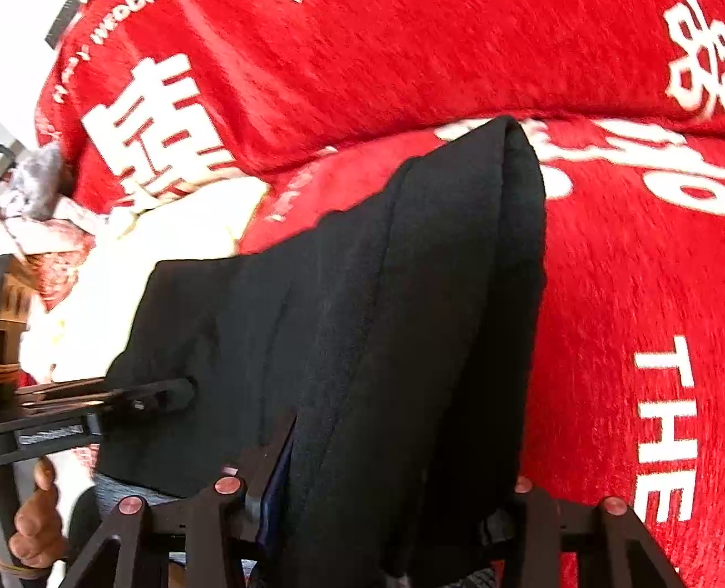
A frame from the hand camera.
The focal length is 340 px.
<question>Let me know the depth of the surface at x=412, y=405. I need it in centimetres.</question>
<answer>approx. 6.9 cm</answer>
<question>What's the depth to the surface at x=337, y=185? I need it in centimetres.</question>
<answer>approx. 38.6 cm</answer>
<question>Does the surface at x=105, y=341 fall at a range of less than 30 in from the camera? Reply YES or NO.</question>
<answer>YES</answer>
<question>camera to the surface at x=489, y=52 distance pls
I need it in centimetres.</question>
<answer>approx. 27.9 cm</answer>
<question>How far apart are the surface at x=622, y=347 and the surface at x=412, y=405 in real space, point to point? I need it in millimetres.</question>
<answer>approx. 159 mm</answer>
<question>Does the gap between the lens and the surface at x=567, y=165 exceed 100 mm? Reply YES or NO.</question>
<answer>YES</answer>
